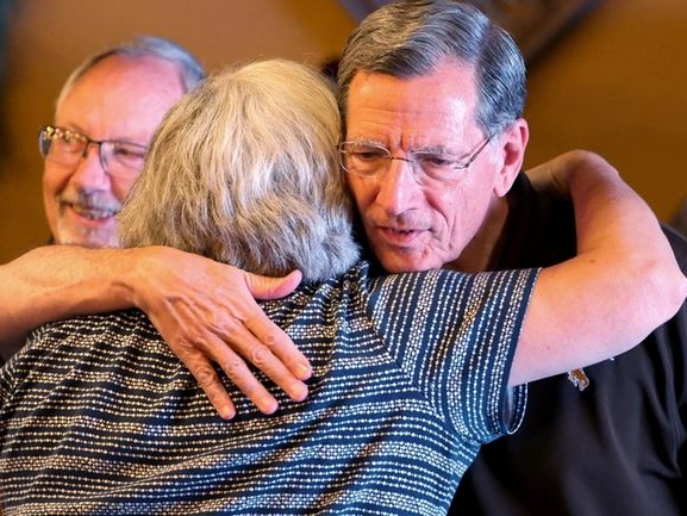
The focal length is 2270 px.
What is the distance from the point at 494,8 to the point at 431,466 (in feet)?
8.94

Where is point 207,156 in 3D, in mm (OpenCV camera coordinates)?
(-195, -145, 3258)

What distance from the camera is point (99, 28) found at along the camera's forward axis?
6.89 meters

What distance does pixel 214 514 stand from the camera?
2990mm

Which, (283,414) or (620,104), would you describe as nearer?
(283,414)

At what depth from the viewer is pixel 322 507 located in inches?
119

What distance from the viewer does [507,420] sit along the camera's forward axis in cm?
321

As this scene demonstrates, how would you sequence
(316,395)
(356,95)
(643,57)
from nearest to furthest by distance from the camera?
(316,395), (356,95), (643,57)

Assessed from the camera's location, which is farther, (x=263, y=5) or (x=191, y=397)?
(x=263, y=5)

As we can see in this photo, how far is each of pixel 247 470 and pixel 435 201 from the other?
73cm

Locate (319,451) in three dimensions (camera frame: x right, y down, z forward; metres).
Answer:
(-0.03, 0.25, 2.99)

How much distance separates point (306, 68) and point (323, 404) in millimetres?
815

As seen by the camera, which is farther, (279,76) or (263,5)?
(263,5)

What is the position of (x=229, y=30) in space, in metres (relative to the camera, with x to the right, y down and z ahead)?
(-0.33, -0.65, 6.50)

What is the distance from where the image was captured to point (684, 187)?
5493 mm

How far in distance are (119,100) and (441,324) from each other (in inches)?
78.6

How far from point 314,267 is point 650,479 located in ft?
2.43

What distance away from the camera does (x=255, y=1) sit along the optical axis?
6393 millimetres

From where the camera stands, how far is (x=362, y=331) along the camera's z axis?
3.06m

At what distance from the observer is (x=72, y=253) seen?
3824 mm

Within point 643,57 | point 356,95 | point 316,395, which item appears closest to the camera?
point 316,395

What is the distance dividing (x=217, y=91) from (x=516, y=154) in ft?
1.92

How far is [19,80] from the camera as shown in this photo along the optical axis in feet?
23.6
